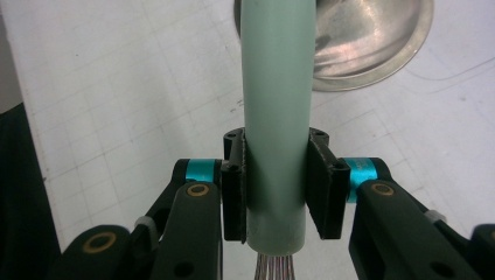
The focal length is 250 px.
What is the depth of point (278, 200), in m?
0.091
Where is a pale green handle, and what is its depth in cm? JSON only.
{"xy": [277, 20], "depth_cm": 7.2}
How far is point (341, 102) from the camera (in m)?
0.178
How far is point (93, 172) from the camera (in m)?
0.187
